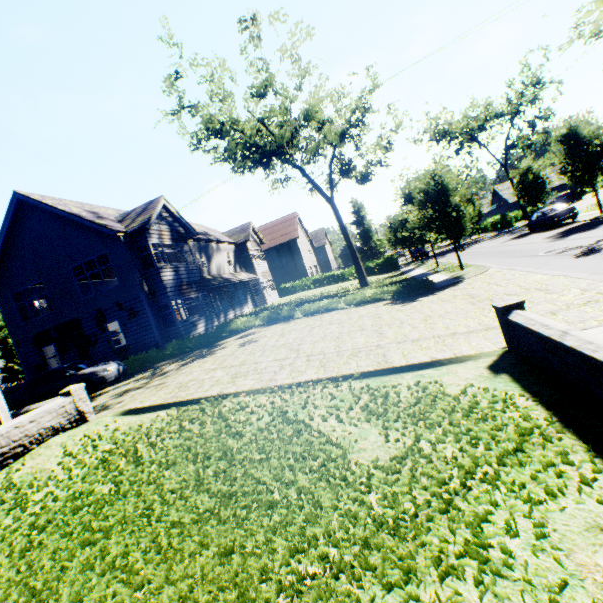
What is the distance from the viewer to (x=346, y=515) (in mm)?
3460

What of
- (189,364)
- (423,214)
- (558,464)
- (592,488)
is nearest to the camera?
(592,488)

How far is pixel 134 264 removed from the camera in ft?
57.7

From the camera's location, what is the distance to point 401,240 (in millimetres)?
40523

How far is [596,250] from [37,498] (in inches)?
709

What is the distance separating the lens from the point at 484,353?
6.62 metres

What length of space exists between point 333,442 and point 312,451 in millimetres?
338

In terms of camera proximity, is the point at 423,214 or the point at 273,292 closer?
the point at 423,214

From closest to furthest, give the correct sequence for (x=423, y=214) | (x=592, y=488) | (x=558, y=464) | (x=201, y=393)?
(x=592, y=488) < (x=558, y=464) < (x=201, y=393) < (x=423, y=214)

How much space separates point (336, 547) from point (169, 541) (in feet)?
6.46

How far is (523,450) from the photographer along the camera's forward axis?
3677mm

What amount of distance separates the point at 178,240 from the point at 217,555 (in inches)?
778

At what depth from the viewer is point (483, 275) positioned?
49.8 ft

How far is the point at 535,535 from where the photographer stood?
2709 mm

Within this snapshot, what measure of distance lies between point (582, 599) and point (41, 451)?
9.38 metres

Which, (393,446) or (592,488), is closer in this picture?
(592,488)

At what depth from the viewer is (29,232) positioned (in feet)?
61.3

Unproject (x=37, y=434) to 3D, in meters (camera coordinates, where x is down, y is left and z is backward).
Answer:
(3.15, 6.27, -7.60)

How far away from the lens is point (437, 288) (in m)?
15.9

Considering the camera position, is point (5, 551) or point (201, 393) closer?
point (5, 551)

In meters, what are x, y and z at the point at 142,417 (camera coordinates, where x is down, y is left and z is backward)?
(2.91, 3.99, -8.05)

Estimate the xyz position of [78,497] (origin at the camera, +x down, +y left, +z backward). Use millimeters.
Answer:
(3105, 3538, -5101)

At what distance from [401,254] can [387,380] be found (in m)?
70.3
